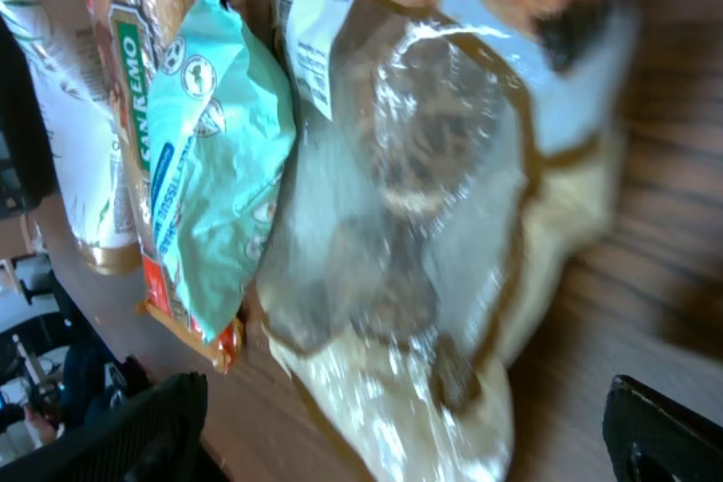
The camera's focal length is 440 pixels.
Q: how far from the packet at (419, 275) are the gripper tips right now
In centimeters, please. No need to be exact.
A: 3
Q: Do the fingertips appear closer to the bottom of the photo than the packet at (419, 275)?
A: yes
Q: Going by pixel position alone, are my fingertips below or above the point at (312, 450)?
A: above
